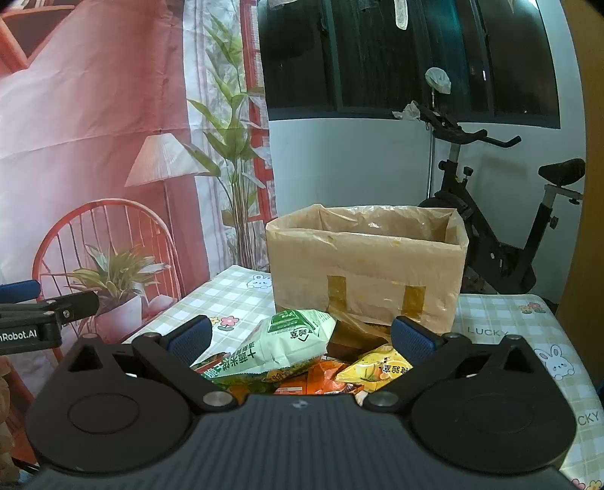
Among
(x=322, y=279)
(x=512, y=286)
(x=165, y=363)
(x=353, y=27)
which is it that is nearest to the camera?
(x=165, y=363)

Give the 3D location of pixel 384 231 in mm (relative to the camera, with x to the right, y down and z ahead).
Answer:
(162, -35, 531)

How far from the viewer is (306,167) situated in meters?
1.379

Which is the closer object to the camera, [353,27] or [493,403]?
[493,403]

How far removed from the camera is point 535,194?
101.8 centimetres

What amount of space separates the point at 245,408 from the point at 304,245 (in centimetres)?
34.5

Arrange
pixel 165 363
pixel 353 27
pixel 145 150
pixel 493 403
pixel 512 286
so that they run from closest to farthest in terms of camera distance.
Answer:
pixel 493 403 < pixel 165 363 < pixel 145 150 < pixel 512 286 < pixel 353 27

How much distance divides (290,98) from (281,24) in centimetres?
50.8

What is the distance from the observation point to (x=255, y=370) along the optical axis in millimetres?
300

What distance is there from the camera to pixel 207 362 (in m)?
0.368

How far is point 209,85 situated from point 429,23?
5.881 ft

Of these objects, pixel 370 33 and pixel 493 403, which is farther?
pixel 370 33

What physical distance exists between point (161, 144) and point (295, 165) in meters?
0.822

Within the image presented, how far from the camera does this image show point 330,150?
1405mm

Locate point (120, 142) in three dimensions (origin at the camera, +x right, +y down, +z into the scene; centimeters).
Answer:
(-40.7, -24.1, 50.6)

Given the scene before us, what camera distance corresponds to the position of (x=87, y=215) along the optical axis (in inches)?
18.18

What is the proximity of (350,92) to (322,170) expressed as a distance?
22.04 inches

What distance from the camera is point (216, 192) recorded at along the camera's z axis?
0.812 meters

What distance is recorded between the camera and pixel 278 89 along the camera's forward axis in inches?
54.01

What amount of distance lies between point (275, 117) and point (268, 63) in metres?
0.386

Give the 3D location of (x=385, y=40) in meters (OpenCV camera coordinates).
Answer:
(0.571, -1.416, 1.455)

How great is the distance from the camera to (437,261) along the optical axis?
1.037ft

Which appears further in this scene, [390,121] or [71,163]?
[390,121]
